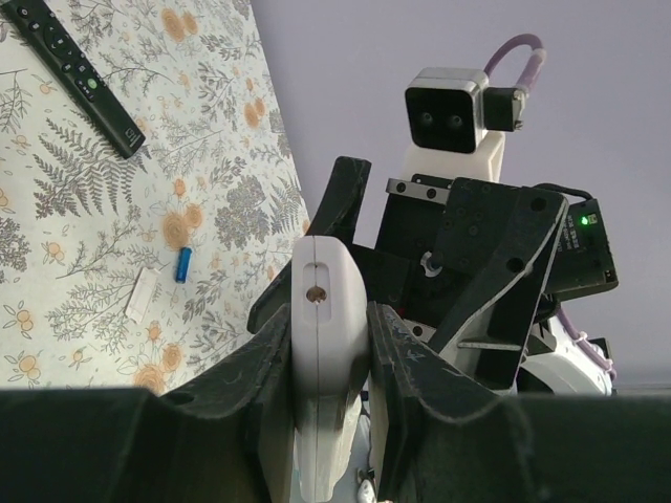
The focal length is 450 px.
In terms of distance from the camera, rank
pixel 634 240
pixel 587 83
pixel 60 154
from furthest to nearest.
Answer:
1. pixel 634 240
2. pixel 587 83
3. pixel 60 154

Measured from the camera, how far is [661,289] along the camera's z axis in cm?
75.8

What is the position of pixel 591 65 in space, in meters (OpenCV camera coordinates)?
(0.392, -0.285, 0.678)

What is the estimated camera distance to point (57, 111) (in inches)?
15.80

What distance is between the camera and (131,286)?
45.4 cm

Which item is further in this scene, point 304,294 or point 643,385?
point 643,385

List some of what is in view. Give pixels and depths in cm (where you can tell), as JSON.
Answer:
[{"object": "green light", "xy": [584, 220], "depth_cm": 28.0}, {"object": "purple cable", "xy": [532, 71]}]

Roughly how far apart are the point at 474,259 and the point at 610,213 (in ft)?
2.095

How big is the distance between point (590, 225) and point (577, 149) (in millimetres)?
527

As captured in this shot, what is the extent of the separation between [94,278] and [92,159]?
11.3 centimetres

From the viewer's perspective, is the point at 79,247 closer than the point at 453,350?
No

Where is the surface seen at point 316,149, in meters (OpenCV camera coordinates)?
(-0.036, -0.193, 0.856)

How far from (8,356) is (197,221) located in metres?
0.264

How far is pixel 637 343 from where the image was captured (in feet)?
2.631

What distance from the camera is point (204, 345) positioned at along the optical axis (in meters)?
0.546

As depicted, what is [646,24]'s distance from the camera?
0.639 meters

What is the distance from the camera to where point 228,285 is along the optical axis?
0.604m

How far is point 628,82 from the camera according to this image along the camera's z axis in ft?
2.198
